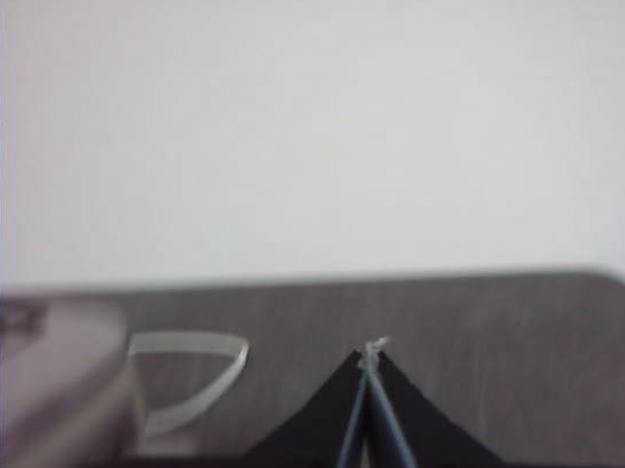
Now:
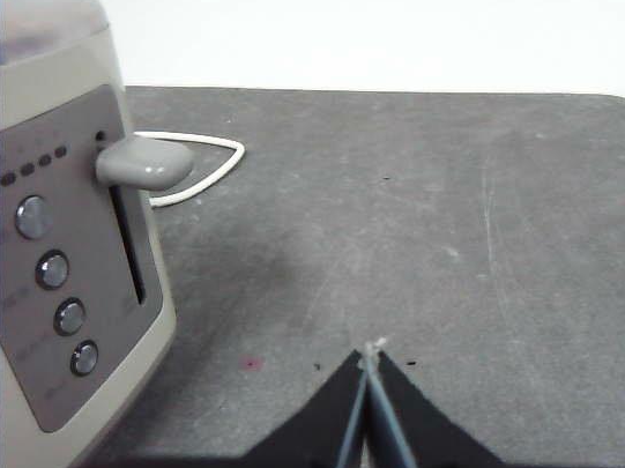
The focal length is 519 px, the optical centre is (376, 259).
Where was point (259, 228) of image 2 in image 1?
hidden
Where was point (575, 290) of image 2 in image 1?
out of view
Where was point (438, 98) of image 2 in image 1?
[428, 281]
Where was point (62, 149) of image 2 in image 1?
out of view
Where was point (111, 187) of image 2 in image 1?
out of view
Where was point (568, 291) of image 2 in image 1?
out of view
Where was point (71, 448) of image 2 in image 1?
out of view
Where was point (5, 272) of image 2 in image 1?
out of view
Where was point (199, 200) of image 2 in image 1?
[202, 417]
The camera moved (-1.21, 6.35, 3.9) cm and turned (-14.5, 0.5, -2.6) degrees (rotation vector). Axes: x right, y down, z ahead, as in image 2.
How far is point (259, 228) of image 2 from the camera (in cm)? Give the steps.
In image 1: hidden, so can't triangulate
Estimated depth ≈ 41.5 cm
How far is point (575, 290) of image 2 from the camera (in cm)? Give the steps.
In image 1: out of view, so can't triangulate
Estimated depth ≈ 36.0 cm
